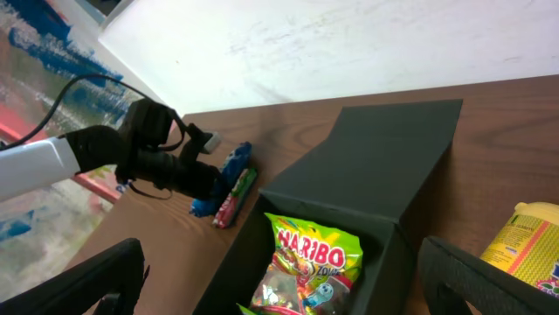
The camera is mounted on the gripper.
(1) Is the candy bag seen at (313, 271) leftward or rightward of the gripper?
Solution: Right.
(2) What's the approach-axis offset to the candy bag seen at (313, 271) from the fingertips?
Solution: 18.6 centimetres.
